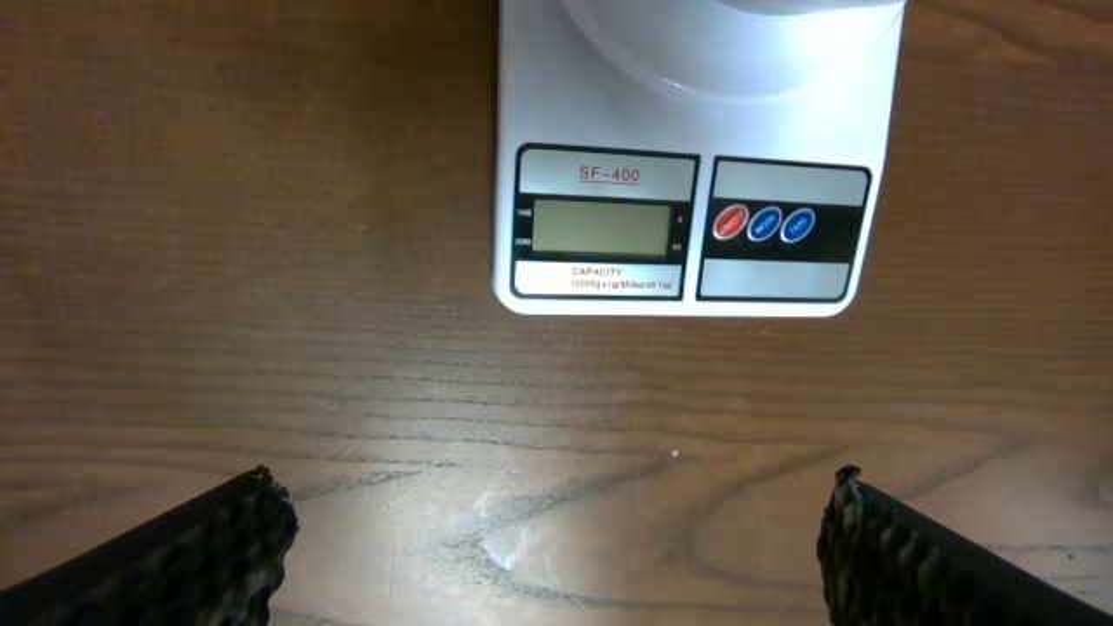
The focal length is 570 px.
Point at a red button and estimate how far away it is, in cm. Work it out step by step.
Position in the image: (733, 219)
Edges: (715, 237), (745, 207)
Apparent size = √((745 - 715)² + (237 - 207)²) = 42 px
True size ≈ 1.6 cm
Depth = focal length × true size / apparent size = 570 × 1.6 / 42 = 21.7 cm
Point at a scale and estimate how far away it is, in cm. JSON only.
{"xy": [693, 110], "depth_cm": 20.4}
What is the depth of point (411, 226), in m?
0.21
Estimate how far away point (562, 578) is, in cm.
25.2
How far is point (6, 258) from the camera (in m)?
0.19
